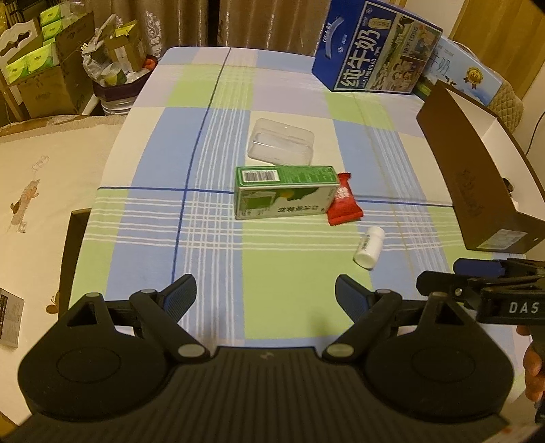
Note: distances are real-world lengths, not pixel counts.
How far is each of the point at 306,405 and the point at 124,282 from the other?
0.816 feet

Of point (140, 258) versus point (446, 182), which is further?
point (446, 182)

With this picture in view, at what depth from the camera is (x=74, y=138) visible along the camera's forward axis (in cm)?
67.8

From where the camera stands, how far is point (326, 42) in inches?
16.74

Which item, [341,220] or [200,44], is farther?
[200,44]

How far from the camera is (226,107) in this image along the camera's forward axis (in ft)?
1.304

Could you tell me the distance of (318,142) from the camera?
38.4 centimetres

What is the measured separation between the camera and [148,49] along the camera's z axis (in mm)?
1234

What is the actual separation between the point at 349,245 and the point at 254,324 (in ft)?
0.481

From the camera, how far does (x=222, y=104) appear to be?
401 mm

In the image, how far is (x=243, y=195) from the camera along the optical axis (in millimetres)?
262

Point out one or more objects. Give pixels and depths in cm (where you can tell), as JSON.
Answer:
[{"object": "red snack packet", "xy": [344, 201], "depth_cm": 30.8}, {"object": "clear plastic container", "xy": [281, 143]}, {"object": "bin", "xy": [116, 82], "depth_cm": 76.3}, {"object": "brown open-topped box", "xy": [473, 177], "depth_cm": 31.3}, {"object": "small white bottle", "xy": [370, 247], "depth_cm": 26.9}]

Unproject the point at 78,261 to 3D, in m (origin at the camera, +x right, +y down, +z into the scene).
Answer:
(-0.217, 0.051, 0.232)

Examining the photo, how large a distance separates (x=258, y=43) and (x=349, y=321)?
60.29 inches

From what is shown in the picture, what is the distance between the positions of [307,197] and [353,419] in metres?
0.255

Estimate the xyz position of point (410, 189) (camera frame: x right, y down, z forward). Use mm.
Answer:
(233, -44, 365)

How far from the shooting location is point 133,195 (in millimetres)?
288

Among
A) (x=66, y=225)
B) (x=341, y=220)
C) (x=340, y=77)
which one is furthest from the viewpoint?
(x=66, y=225)
